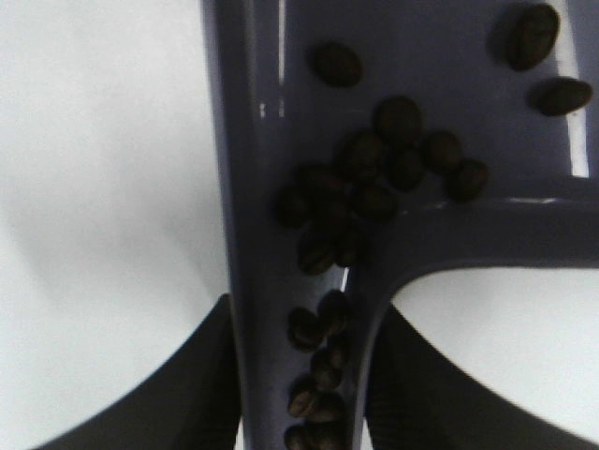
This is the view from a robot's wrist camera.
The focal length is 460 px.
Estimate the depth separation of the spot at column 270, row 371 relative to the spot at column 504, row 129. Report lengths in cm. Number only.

2.2

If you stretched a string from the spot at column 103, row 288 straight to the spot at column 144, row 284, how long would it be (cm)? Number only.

1.3

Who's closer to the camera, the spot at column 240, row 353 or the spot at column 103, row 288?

spot at column 240, row 353

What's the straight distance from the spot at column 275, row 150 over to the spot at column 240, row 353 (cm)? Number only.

4.9

